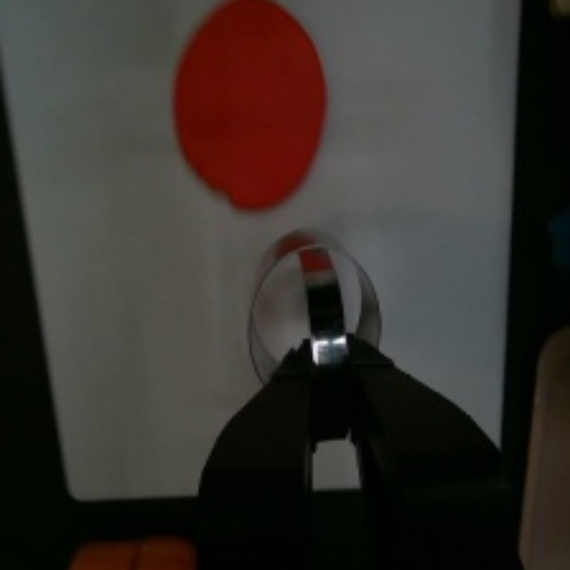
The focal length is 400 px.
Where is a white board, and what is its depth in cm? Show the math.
Position in the image: (87, 291)
Opposite edges: (29, 241), (510, 241)
Span in the image = 510 - 29 = 481 px
Physical span ≈ 26.0 cm
Distance = focal length * physical span / span in the image = 400 * 26.0 / 481 = 21.6 cm
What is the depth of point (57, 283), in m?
0.22
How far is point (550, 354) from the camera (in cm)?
22.3
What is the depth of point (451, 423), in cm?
8.4
